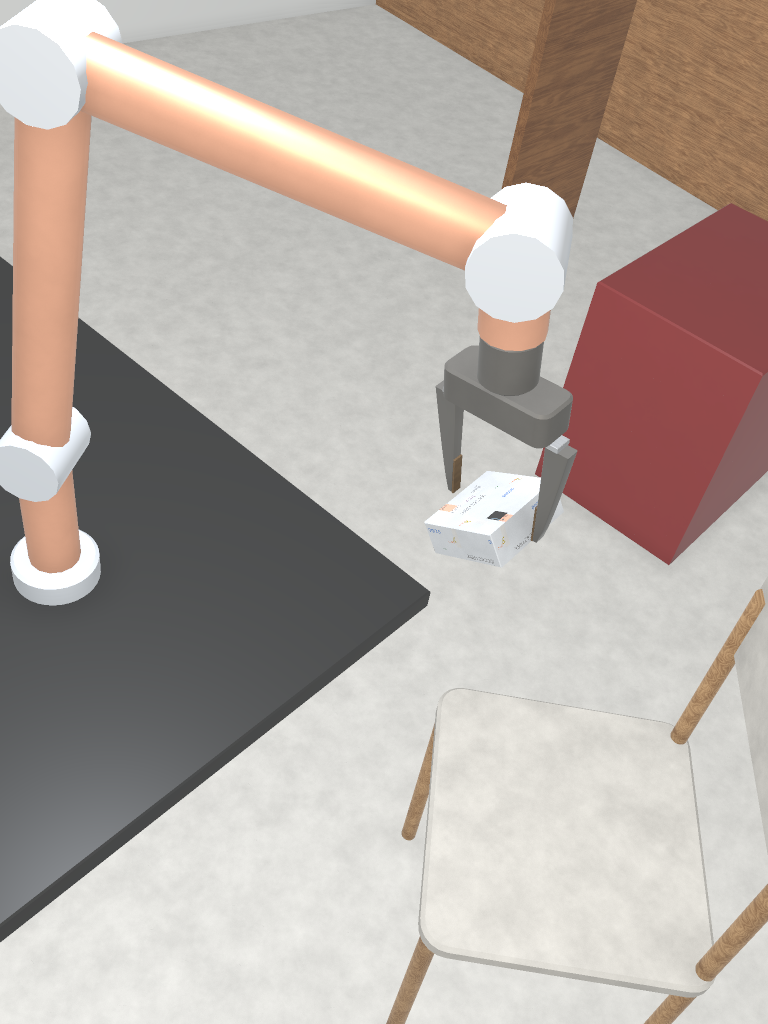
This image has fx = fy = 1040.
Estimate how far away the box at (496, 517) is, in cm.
100.6
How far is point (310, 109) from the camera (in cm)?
418.3
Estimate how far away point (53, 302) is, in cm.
88.1
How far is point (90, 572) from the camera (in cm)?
114.5
